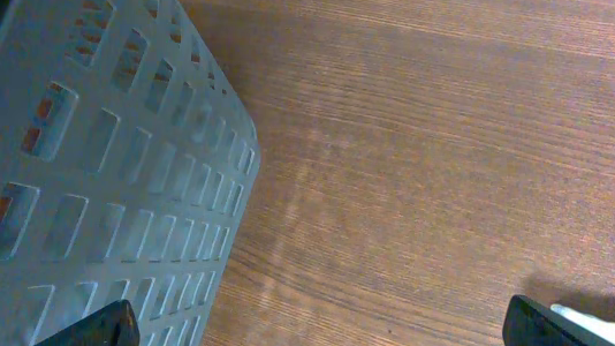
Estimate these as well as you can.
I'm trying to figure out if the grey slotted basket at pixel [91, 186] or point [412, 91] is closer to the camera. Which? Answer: The grey slotted basket at pixel [91, 186].
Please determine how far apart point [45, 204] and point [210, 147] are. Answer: 12.8 centimetres.
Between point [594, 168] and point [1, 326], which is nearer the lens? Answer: Point [1, 326].
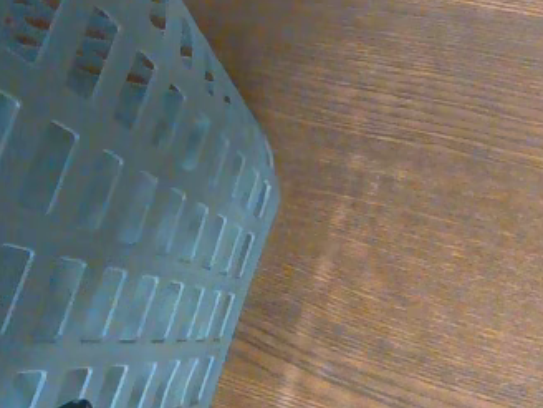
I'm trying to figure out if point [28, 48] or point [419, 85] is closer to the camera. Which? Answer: Point [28, 48].
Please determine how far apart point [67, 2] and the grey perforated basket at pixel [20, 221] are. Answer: 6.1 centimetres.
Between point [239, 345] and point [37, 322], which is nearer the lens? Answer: Point [37, 322].
